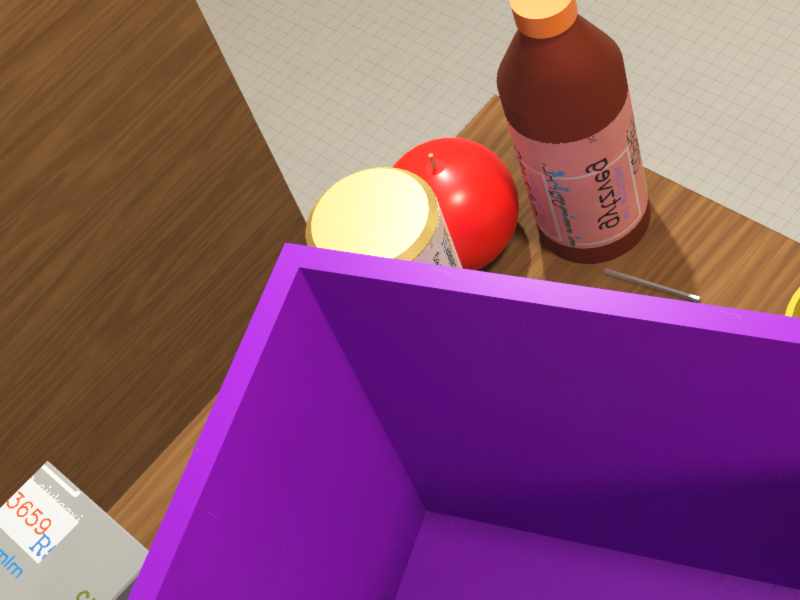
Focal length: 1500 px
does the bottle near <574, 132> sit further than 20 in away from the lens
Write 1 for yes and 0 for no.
1

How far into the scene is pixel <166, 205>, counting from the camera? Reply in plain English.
It's about 48.7 in away.

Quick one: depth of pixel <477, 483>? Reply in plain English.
Roughly 27.8 in from the viewpoint.

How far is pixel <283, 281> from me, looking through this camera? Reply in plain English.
Around 22.9 in.

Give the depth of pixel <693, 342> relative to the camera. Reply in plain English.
That's 21.0 in.

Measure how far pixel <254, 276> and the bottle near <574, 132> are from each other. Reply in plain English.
About 26.6 in, straight-line.

